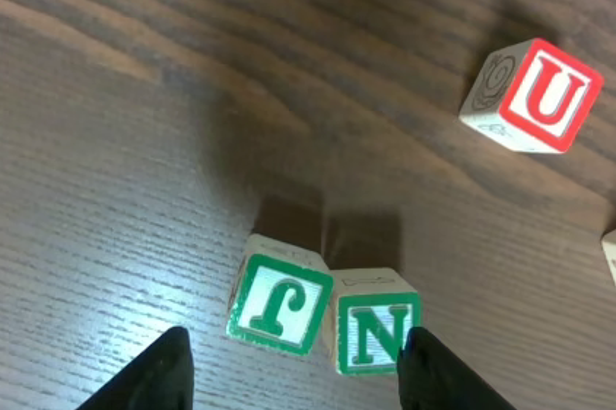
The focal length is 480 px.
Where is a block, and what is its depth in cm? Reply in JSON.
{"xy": [530, 99], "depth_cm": 16.1}
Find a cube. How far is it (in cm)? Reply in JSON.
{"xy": [280, 294], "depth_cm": 15.8}
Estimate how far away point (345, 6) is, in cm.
18.1
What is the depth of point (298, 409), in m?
0.195
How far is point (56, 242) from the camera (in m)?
0.178
